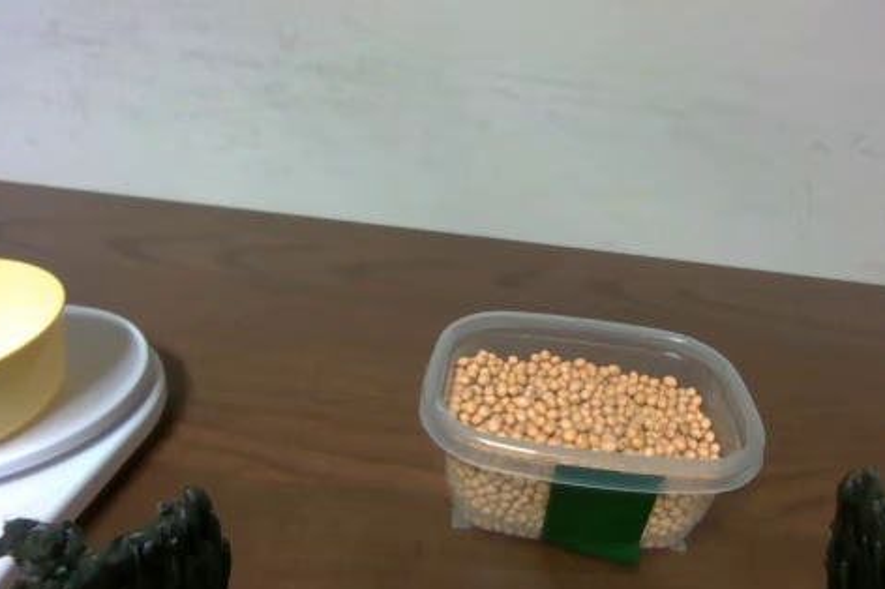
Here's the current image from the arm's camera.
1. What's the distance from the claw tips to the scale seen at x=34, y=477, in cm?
27.0 cm
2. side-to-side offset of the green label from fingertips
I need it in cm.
right 3.7 cm
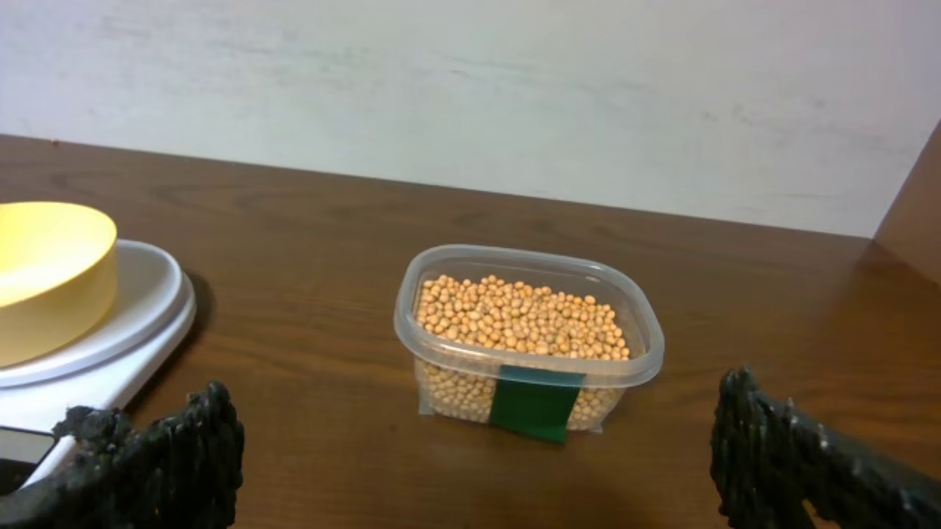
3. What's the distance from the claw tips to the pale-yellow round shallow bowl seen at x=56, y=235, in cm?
33.6 cm
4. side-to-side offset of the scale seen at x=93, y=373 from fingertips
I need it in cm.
left 20.9 cm
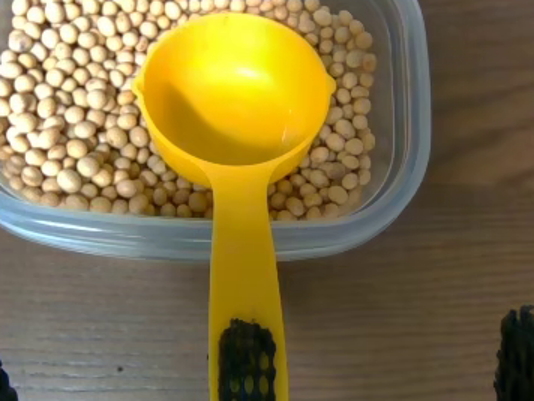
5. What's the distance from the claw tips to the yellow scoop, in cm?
12.5 cm
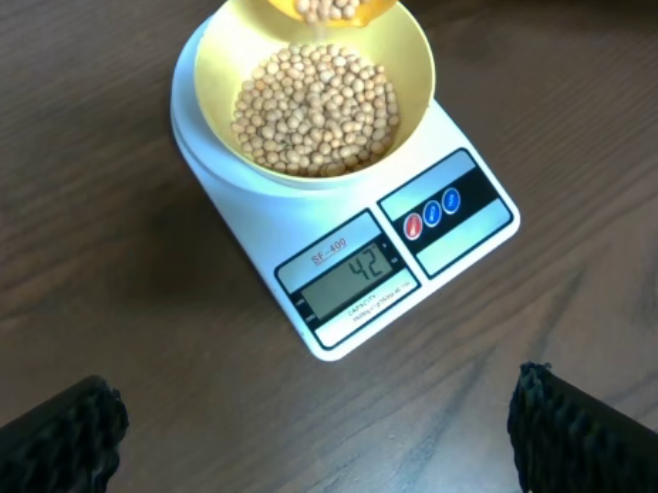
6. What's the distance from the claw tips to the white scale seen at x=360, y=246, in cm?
17.8 cm
